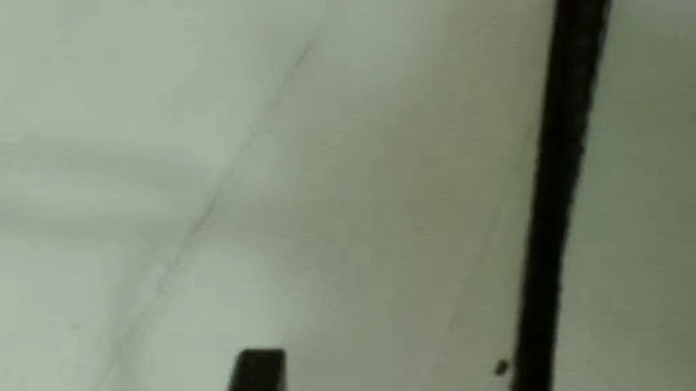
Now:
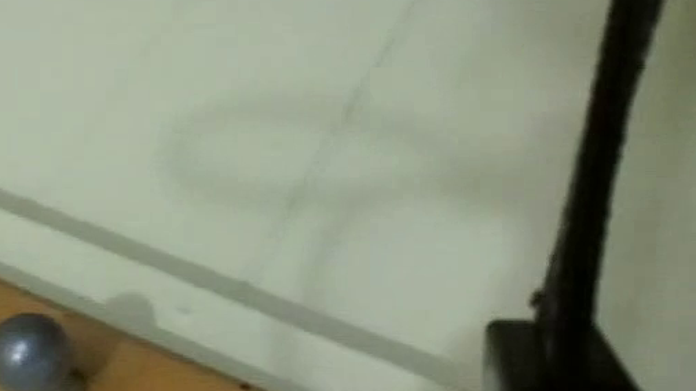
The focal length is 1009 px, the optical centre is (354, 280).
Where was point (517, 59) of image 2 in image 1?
[348, 237]
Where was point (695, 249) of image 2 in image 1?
out of view
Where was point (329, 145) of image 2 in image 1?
[134, 334]
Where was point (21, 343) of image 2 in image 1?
out of view
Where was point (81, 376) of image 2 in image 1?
out of view
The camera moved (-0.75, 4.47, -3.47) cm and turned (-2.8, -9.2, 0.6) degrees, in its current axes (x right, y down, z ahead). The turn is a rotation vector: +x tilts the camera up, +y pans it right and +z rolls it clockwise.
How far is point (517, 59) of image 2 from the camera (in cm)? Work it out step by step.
Match in image 1: (348, 237)
Lens distortion: small
With the camera's turn undone = (348, 237) rotated by (2.8, 9.2, -0.6) degrees = (511, 186)
Shift in y = 186 - 59 = 127 px
Pixels from centre = 186 - 280 = -94 px
Depth = (focal length · move down - pixels from centre · move ahead) / shift = (1009 · 4.47 - (-94) · (-3.47)) / 127 = (4510.23 - 326.18) / 127 = 4184.05 / 127 = 32.9 cm
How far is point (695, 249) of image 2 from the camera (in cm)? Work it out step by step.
Match in image 1: out of view, so can't triangulate
Depth by eye ≈ 29.8 cm
